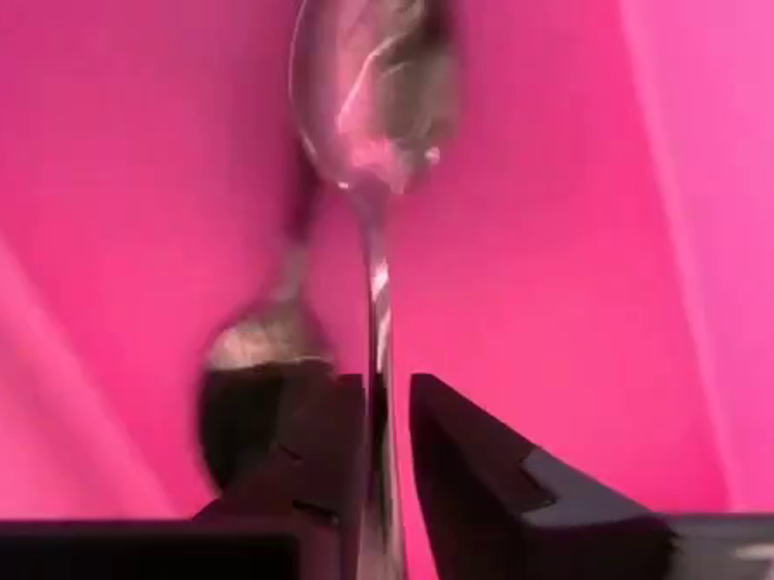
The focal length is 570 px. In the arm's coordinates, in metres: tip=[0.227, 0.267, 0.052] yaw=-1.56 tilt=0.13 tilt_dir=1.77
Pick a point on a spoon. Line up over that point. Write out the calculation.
Spoon: pixel (371, 104)
Going straight down, the gripper lands at: (409, 317)
Gap right in the image ≈ -0.009 m
Gap up in the image ≈ 0.054 m
Image right, in the arm's axes = (cos(yaw), sin(yaw)) = (cos(-1.56), sin(-1.56)) = (0.011, -1.000)
Image up, in the arm's axes = (-sin(yaw), cos(yaw)) = (1.000, 0.011)
Move = gap right * image right + gap up * image up = -0.009 * (0.011, -1.000) + 0.054 * (1.000, 0.011) = (0.054, 0.010) m
New position = tip + move = (0.227, 0.267) + (0.054, 0.010) = (0.281, 0.277) m
Distance to move = sqrt(0.054^2 + 0.010^2) = 0.055 m
Lined up before the move (within 0.02 m)? 0.055 >= 0.02, so no
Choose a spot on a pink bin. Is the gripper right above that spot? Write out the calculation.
Pink bin: pixel (54, 206)
Going straight down, the gripper lands at: (409, 317)
Gap right in the image ≈ -0.091 m
Gap up in the image ≈ 0.029 m
Image right, in the arm's axes = (cos(yaw), sin(yaw)) = (cos(-1.56), sin(-1.56)) = (0.011, -1.000)
Image up, in the arm's axes = (-sin(yaw), cos(yaw)) = (1.000, 0.011)
Move = gap right * image right + gap up * image up = -0.091 * (0.011, -1.000) + 0.029 * (1.000, 0.011) = (0.028, 0.091) m
New position = tip + move = (0.227, 0.267) + (0.028, 0.091) = (0.255, 0.358) m
Distance to move = sqrt(0.028^2 + 0.091^2) = 0.095 m
Lined up (within 0.02 m)? 0.095 >= 0.02, so no
